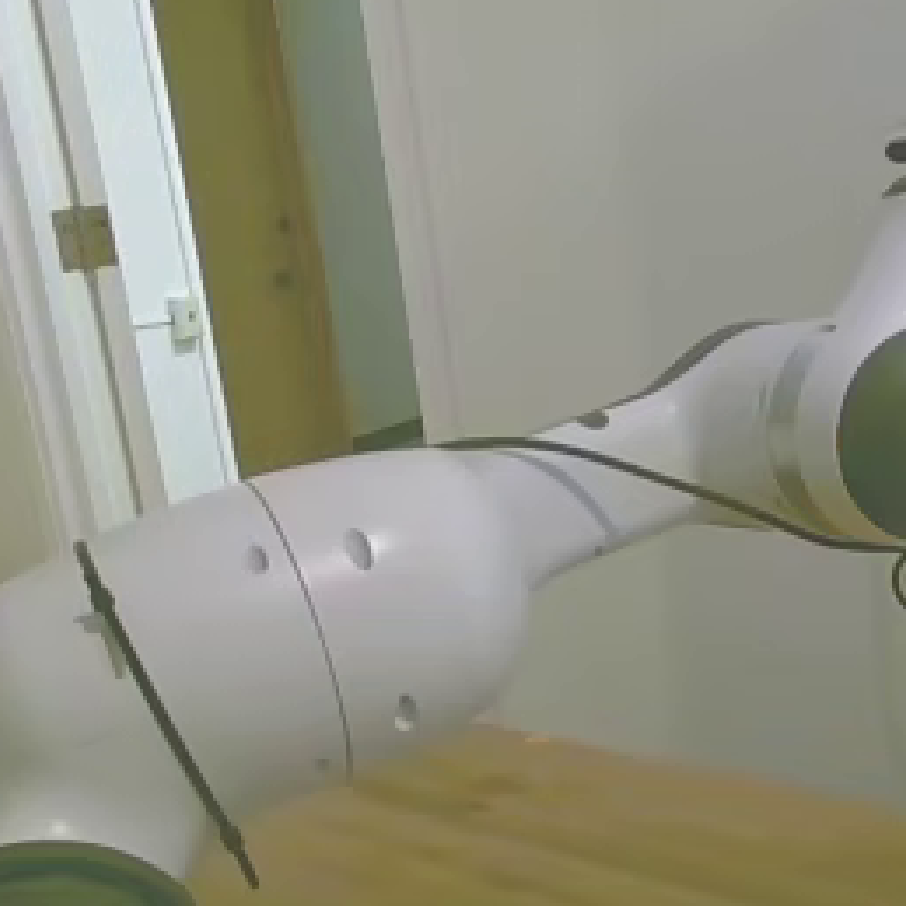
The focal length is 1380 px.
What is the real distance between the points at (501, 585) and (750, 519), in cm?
18.2
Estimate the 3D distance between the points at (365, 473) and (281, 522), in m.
0.037
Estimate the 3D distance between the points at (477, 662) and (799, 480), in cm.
16.6
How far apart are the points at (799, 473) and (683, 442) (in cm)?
8.3
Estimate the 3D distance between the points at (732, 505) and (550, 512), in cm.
8.7
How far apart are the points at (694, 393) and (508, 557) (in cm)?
17.0
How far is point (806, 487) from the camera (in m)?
0.544
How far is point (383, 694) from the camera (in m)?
0.439
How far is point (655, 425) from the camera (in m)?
0.614
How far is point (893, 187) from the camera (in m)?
0.563
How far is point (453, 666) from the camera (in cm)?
45.0
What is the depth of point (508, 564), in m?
0.480
